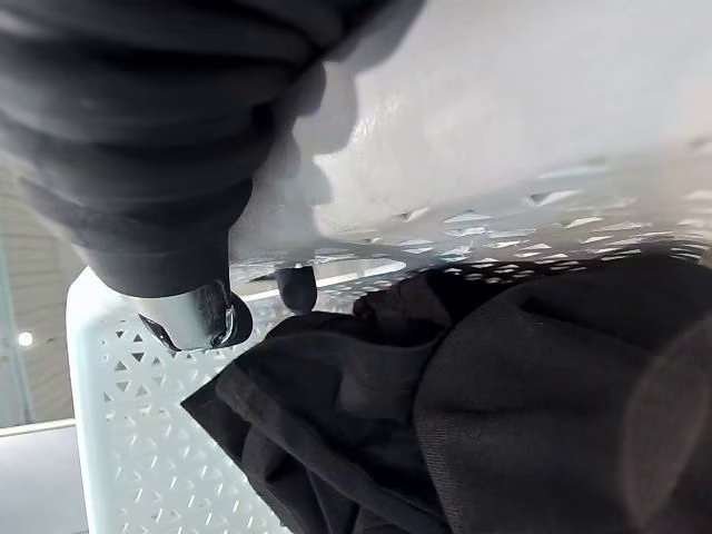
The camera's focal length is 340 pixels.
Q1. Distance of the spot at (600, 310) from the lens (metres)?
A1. Depth: 0.097 m.

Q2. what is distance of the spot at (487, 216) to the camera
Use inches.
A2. I'd say 2.8 in.

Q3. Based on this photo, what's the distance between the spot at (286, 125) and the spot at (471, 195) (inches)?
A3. Roughly 1.4 in.

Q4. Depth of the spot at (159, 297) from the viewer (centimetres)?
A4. Around 7.9 cm.

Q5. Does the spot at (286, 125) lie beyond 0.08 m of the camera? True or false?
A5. False

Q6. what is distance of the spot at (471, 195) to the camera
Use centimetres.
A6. It's about 5.9 cm away.

